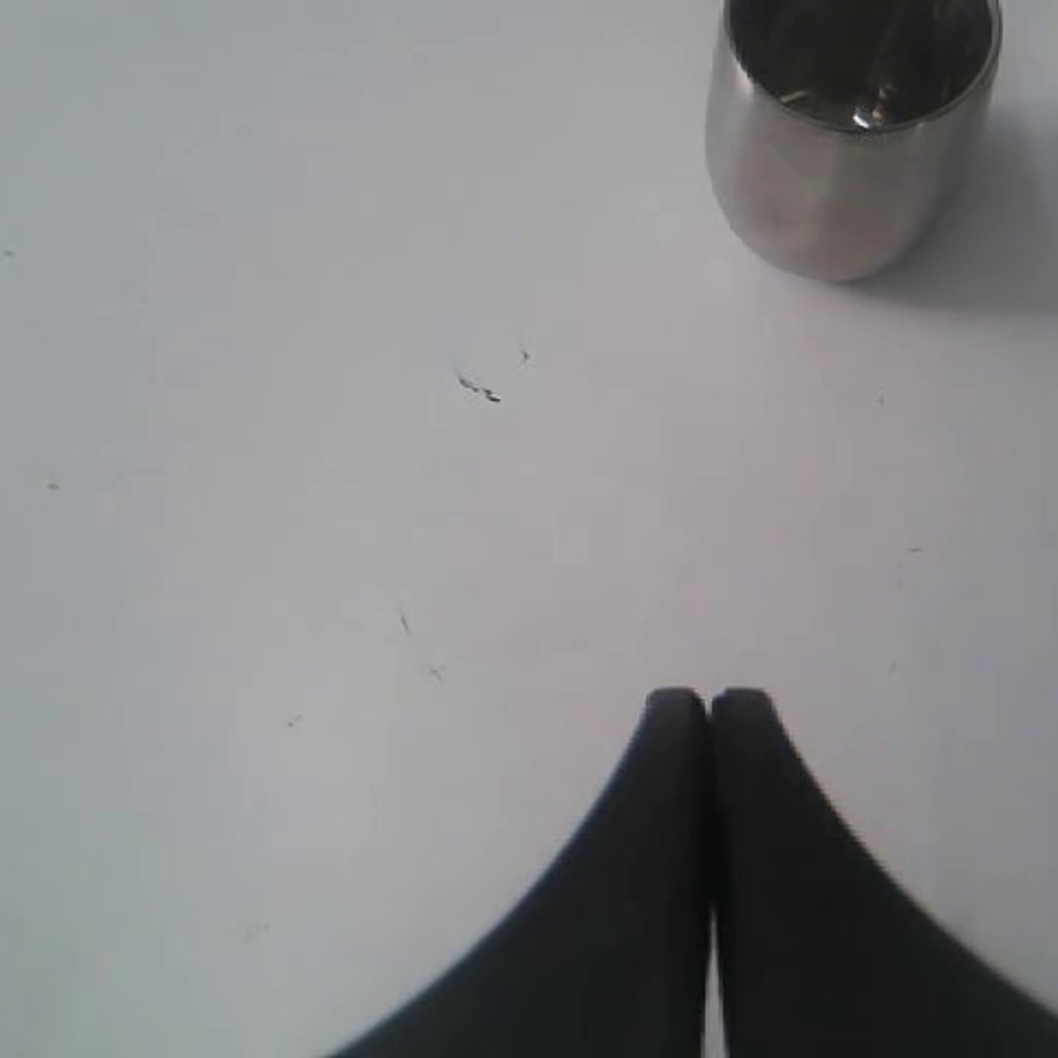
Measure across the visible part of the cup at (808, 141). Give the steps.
Actual span ≈ 7.0 cm
Edge pixels: (706, 141), (975, 141)
Span in pixels = 975 - 706 = 269 px
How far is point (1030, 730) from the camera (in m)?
0.28
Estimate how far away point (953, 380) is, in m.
0.32
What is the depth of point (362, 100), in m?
0.36
